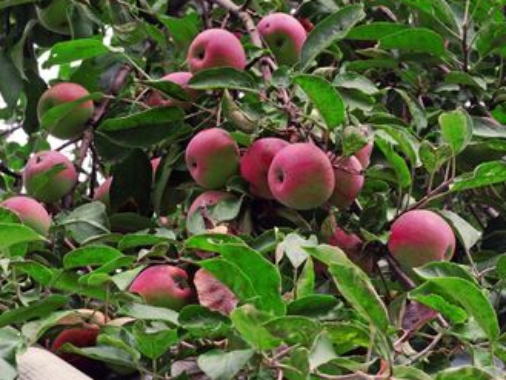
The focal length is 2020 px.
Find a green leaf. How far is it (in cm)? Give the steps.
Pixel: (145, 126)
Edge pixels: (97, 133), (188, 125)
Apparent size = √((188 - 97)² + (133 - 125)²) = 91 px
Physical size ≈ 9.4 cm
Depth = focal length × physical size / apparent size = 2020 × 9.4 / 91 = 208.7 cm
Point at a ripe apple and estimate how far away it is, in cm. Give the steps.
Pixel: (302, 177)
Edge pixels: (285, 148), (319, 205)
Apparent size = √((319 - 285)² + (205 - 148)²) = 66 px
Physical size ≈ 6.4 cm
Depth = focal length × physical size / apparent size = 2020 × 6.4 / 66 = 195.9 cm
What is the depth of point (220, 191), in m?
2.043
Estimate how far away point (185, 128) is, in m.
2.104
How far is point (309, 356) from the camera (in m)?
1.594
